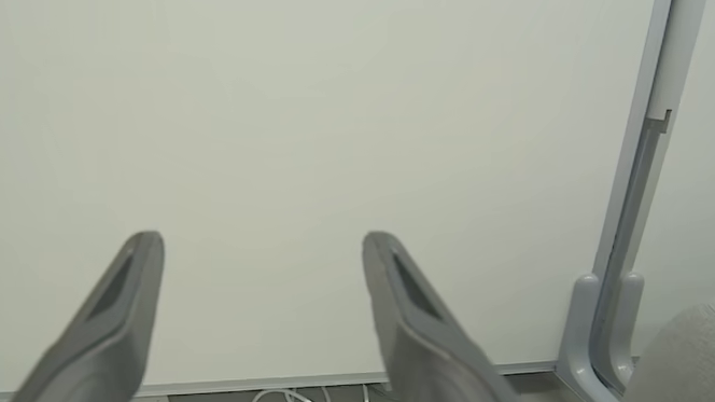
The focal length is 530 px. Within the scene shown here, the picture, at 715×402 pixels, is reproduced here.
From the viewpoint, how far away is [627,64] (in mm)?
787

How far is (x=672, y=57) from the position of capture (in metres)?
0.800

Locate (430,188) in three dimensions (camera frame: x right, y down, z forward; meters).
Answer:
(0.102, -0.019, 0.777)

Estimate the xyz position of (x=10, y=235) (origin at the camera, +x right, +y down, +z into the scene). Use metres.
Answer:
(-0.468, 0.046, 0.649)

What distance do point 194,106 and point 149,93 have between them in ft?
0.193

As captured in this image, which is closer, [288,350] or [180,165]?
[180,165]

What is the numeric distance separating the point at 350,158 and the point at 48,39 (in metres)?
0.413

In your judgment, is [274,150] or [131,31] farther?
[274,150]

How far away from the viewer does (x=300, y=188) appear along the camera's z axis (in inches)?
28.70

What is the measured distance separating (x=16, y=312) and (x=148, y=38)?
0.432 meters

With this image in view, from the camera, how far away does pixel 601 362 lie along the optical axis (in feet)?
3.105

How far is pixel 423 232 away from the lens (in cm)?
79.8

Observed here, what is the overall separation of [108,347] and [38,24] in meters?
0.656

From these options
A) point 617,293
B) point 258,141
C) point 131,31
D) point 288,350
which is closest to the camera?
point 131,31

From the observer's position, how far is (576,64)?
0.768 meters

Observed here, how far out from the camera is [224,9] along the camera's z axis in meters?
0.631

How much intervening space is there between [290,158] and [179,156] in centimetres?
14.9

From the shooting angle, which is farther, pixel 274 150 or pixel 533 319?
pixel 533 319

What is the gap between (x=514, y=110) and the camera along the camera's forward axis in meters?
0.769

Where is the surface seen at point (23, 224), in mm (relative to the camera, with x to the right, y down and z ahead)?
(-449, 31, 650)

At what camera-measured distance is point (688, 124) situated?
2.763ft

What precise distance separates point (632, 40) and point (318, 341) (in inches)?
24.39

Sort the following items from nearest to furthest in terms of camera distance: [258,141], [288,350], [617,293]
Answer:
[258,141], [288,350], [617,293]
